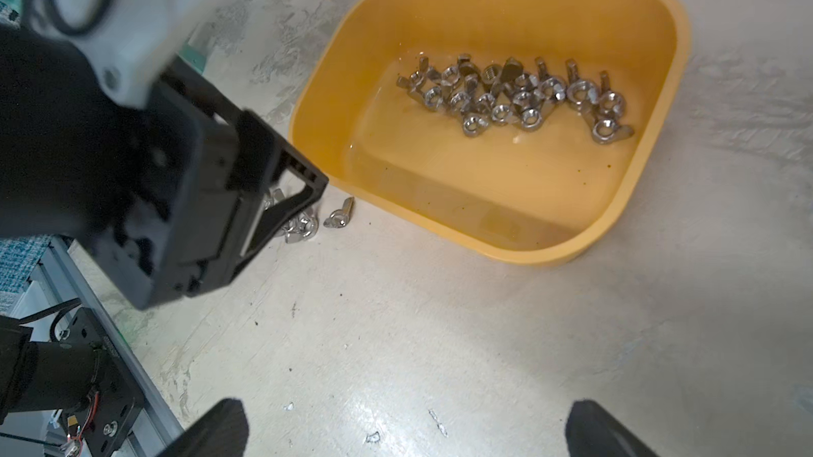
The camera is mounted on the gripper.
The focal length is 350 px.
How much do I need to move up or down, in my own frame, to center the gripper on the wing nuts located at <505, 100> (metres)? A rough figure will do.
Up 0.05 m
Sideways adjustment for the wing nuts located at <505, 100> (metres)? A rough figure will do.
Right 0.08 m
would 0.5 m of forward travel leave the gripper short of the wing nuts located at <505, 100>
No
